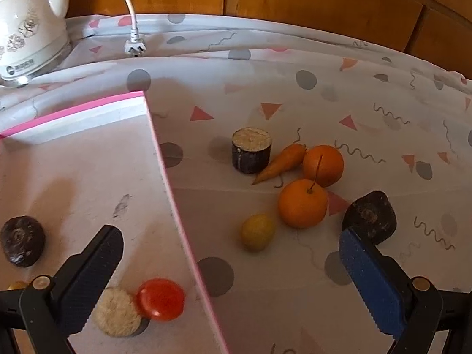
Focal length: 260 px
Query: The yellow-green fruit @ [257, 232] width (centimetres)?
Result: Approximately 2.8 centimeters
Query: I'd like the distance from the camera to the red tomato @ [161, 297]. In centimetres, please.
Result: Approximately 13.7 centimeters
